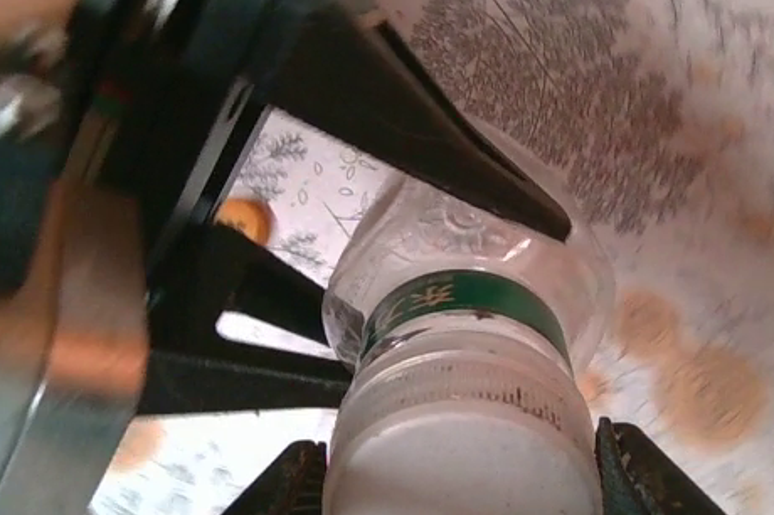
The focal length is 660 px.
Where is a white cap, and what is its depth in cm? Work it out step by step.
Pixel: (463, 509)
Edge pixels: (324, 512), (597, 476)
Apparent size = √((597 - 324)² + (512 - 476)²) = 275 px
Actual size ≈ 3.7 cm
Distance from the camera = focal length · actual size / apparent size = 660 · 3.7 / 275 = 8.9 cm
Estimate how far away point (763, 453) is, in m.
0.277
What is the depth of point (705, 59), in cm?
30.3
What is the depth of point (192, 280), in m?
0.156
